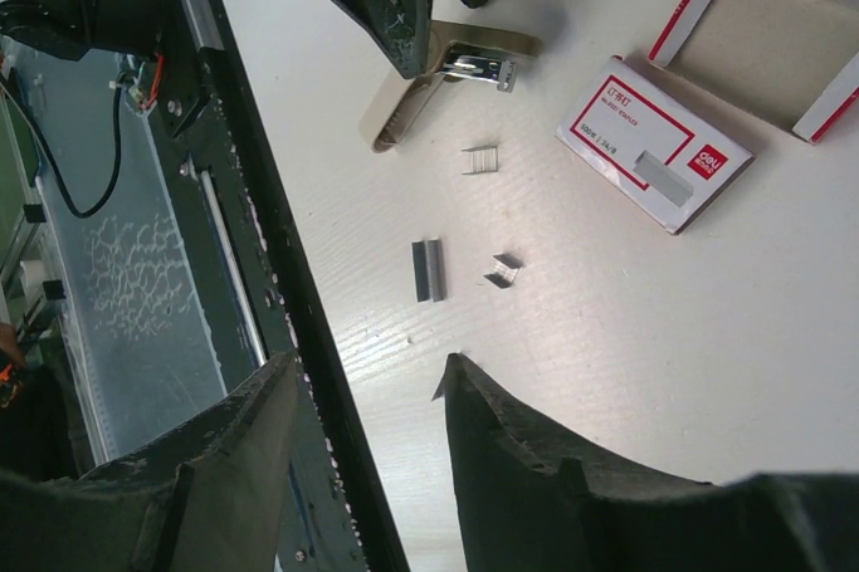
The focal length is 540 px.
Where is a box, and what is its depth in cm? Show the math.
Position in the image: (669, 160)
Edge pixels: (587, 89), (714, 196)
Apparent size = sqrt((714 - 587)**2 + (196 - 89)**2) = 166 px
True size ~ 6.7 cm
Depth = focal length * true size / apparent size = 540 * 6.7 / 166 = 21.8 cm
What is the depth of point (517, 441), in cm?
8.6
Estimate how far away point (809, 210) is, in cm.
19.2
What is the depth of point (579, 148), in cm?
23.3
